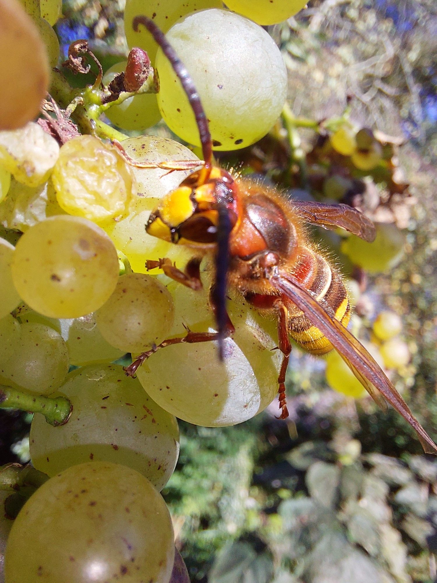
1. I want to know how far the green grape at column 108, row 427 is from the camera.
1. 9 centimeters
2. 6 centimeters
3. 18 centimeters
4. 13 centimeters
2
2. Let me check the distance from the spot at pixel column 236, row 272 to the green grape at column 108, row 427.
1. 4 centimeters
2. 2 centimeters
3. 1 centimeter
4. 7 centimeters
2
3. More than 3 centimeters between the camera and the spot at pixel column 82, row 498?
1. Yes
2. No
1
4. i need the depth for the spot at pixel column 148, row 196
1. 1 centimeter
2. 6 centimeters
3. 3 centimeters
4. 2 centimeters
2
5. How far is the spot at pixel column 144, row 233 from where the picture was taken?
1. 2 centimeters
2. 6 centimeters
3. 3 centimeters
2
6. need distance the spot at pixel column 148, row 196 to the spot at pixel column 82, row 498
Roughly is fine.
3 centimeters
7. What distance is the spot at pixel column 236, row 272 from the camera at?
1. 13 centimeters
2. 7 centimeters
2
